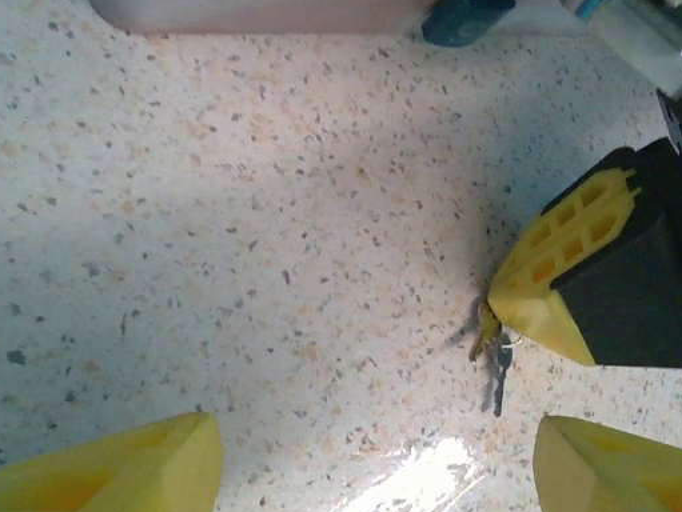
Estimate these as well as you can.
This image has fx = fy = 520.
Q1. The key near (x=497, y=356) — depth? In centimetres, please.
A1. 19.3 centimetres

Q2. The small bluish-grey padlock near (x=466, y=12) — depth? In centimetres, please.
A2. 17.4 centimetres

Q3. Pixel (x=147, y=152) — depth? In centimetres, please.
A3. 15.4 centimetres

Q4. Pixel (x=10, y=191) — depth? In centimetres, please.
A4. 13.8 centimetres

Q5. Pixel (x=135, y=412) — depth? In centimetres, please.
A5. 14.0 centimetres

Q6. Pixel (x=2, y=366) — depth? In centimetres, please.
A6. 13.0 centimetres

